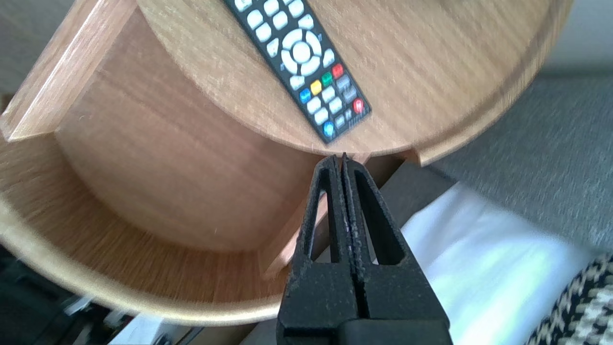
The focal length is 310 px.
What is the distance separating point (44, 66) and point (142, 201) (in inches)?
6.18

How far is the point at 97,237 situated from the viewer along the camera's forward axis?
287 millimetres

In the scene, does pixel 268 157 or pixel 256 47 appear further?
pixel 268 157

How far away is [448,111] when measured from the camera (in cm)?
28.6

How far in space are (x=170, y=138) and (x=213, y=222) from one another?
0.11 meters

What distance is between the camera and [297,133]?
261 mm

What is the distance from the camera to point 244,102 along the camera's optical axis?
0.804ft

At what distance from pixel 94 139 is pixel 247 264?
0.21 meters

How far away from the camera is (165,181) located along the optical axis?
1.130 ft

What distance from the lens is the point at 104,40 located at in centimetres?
28.2

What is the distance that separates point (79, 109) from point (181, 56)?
0.542 ft

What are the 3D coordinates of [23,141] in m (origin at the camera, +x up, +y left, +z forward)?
(0.030, 0.249, 0.265)

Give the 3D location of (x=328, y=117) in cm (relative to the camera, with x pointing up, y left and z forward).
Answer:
(4.7, -1.6, 24.9)

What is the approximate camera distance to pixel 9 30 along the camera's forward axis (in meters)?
0.65

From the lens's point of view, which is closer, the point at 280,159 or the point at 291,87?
the point at 291,87

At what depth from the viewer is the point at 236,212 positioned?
1.203 feet

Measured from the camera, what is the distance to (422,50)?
0.27 m

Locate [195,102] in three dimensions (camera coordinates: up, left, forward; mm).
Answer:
(78, 122, 330)

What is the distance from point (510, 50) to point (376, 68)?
0.14m

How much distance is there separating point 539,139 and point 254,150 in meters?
0.46
